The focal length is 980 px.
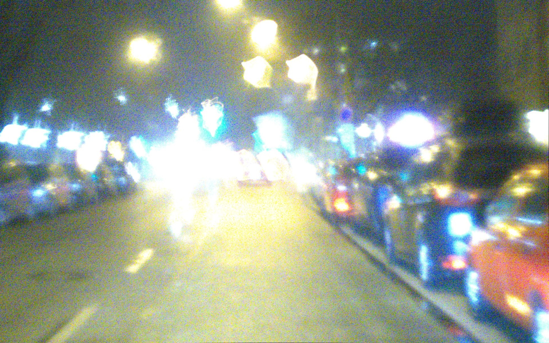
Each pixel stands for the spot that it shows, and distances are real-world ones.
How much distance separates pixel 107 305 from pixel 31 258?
15.3 feet

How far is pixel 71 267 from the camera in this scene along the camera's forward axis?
44.4 ft

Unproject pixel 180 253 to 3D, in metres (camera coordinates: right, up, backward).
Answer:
(-1.45, -1.34, -15.46)

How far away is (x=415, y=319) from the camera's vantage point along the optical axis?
9.23 metres

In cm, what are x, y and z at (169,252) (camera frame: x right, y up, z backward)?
(-159, -131, -1517)

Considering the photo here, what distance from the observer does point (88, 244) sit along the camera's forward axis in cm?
1687

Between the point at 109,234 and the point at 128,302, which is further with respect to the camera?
the point at 109,234

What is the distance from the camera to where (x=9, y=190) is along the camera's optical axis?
67.8ft

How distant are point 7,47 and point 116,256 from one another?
2636 centimetres

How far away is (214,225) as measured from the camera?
20685 mm

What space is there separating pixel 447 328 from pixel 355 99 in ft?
81.3

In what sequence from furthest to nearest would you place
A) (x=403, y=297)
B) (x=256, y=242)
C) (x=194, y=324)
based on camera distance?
(x=256, y=242) > (x=403, y=297) > (x=194, y=324)

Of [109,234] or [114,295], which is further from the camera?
[109,234]

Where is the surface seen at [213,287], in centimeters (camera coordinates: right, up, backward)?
(-69, -138, -1140)

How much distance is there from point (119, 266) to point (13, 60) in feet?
91.2

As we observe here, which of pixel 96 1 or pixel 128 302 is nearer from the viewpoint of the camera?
pixel 128 302

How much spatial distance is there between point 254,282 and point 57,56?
32.4 m

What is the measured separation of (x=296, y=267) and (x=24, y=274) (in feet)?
12.0

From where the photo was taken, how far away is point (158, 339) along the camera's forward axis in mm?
8201

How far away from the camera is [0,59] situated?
39120mm

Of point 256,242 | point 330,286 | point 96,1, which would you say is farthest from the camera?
point 96,1

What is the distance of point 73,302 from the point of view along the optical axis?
10.2m

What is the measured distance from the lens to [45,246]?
15.8 metres
